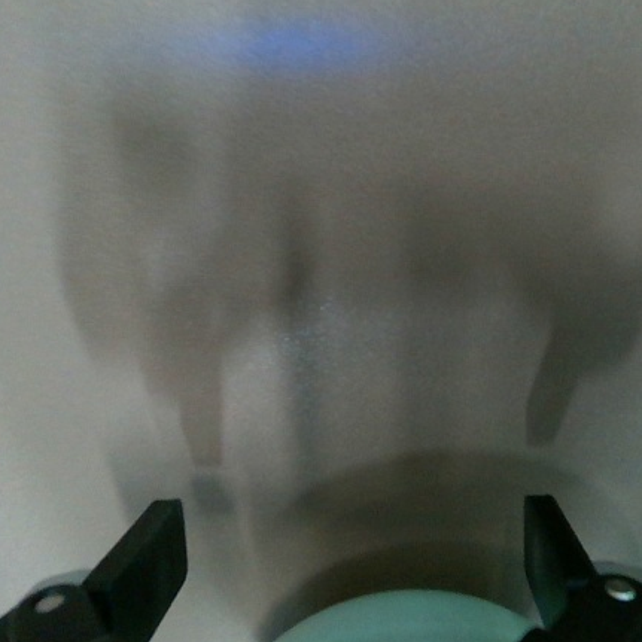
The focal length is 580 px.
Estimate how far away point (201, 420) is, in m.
0.16
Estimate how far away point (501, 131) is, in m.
0.12
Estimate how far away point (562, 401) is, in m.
0.16
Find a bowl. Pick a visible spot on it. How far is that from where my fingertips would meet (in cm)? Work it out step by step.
Where the fingertips would meet: at (357, 504), depth ~ 16.4 cm
Bowl: at (407, 623), depth ~ 16.4 cm
Forward = object depth - fingertip depth = 16.4 - 16.4 = 0.0 cm
Right of the fingertips ~ 1.4 cm
Down from the fingertips ~ 3.5 cm
Distance = sqrt(forward**2 + right**2 + down**2) = sqrt(0.0**2 + 1.4**2 + 3.5**2) = 3.8 cm
